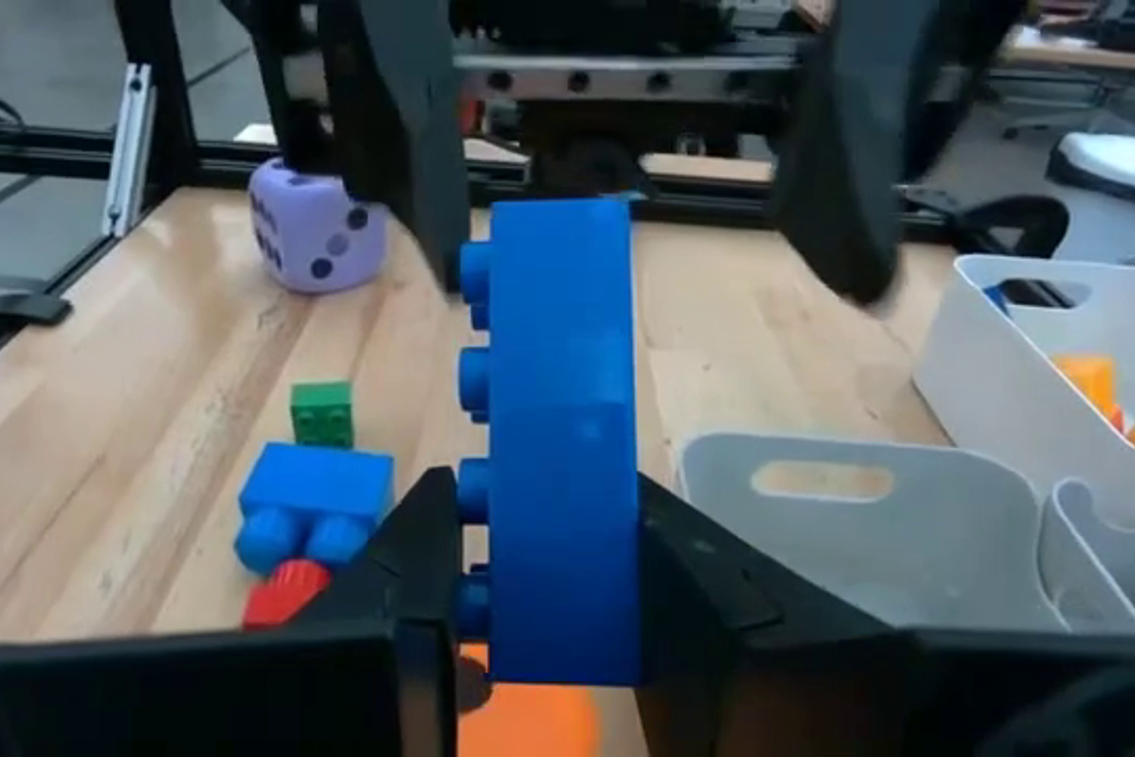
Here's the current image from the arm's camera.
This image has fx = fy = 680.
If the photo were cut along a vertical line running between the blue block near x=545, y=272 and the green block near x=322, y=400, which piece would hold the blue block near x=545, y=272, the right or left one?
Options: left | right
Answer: right
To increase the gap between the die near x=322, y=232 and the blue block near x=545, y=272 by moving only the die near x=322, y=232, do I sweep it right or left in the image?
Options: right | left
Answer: left
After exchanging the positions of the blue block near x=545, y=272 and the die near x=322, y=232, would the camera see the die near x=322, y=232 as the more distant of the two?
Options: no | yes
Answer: no
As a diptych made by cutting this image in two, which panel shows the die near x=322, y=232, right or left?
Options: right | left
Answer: left
